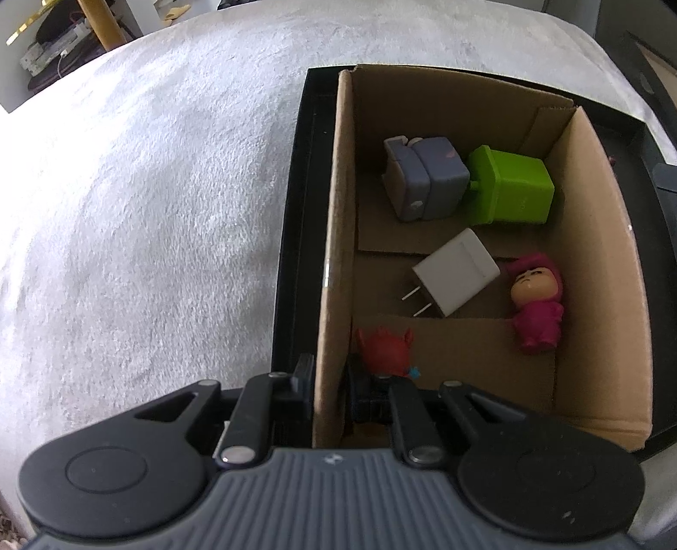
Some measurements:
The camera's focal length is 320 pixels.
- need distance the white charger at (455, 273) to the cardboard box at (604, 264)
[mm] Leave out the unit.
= 87
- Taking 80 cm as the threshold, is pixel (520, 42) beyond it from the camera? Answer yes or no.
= no
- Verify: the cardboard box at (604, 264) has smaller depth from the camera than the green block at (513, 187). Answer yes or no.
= yes
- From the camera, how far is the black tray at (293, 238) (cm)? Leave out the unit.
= 19.3
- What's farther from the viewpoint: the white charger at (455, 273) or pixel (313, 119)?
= pixel (313, 119)
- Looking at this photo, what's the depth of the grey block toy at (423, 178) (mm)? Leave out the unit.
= 168
